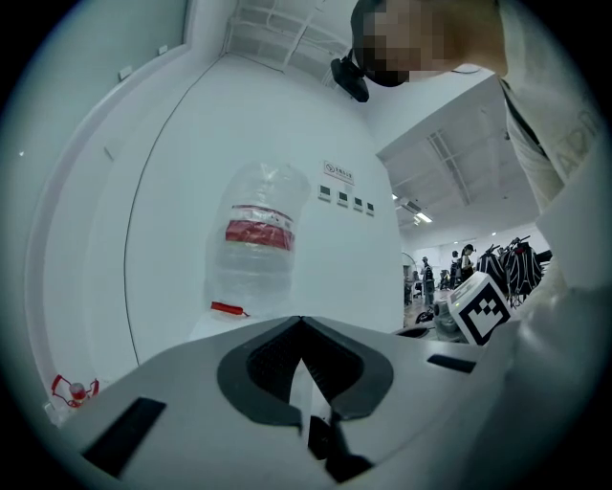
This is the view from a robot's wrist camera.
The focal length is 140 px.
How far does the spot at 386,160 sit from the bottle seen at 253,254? ~70.4 inches
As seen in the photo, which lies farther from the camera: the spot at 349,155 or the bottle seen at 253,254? the spot at 349,155
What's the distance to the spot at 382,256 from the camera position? ~39.6 inches
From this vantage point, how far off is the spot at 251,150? ~27.0 inches
